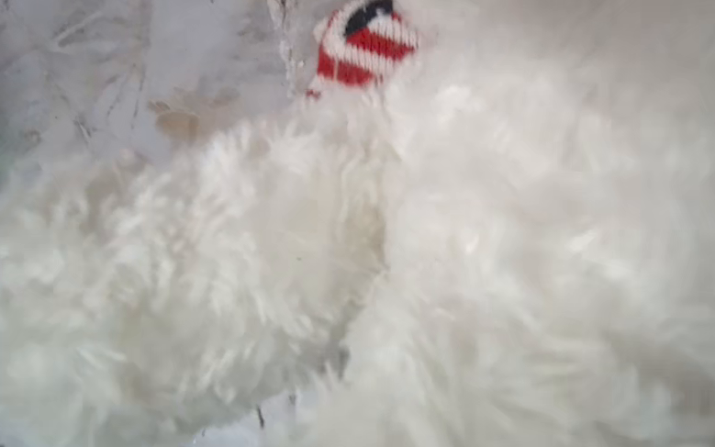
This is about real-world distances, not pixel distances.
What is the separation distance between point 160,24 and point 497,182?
0.30 meters

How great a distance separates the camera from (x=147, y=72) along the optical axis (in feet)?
1.09

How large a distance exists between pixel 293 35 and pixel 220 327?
0.711 ft

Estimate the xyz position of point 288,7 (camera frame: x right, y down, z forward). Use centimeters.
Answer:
(-3.4, -10.2, 29.9)

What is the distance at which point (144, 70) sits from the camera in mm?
335

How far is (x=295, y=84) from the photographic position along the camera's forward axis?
27.9cm

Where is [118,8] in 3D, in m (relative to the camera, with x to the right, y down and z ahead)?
(-0.143, -0.122, 0.367)

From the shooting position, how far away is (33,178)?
10.0 cm

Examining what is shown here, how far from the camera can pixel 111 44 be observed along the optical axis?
357 mm

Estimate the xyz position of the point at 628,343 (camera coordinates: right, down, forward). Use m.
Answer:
(0.036, 0.014, 0.083)

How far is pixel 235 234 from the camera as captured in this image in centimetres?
10.1

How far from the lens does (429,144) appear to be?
10.4 cm

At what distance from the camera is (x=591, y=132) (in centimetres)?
9.1

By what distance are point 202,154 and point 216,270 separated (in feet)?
0.06

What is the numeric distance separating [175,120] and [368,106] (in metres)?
0.22

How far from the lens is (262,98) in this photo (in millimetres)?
286
